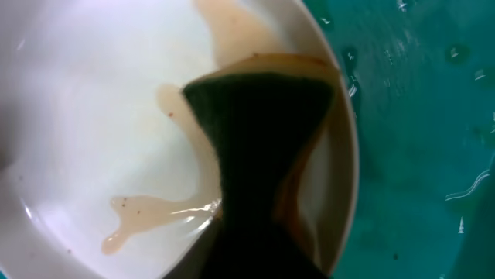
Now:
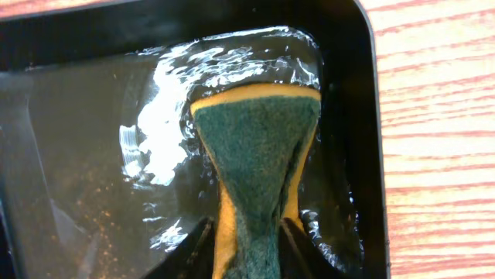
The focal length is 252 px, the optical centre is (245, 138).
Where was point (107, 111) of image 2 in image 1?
out of view
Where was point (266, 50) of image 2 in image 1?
out of view
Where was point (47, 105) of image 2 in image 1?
out of view
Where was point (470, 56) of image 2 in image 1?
out of view
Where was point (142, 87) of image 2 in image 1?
out of view
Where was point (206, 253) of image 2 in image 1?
on the gripper
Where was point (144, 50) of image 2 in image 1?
out of view
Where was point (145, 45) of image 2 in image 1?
out of view
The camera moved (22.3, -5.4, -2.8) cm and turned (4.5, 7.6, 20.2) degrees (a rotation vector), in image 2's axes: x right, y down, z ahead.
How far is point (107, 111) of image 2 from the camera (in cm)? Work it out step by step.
In image 1: out of view, so can't triangulate
Estimated depth ≈ 12.5 cm
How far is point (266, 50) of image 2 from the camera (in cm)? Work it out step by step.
In image 1: out of view, so can't triangulate
Estimated depth ≈ 12.0 cm
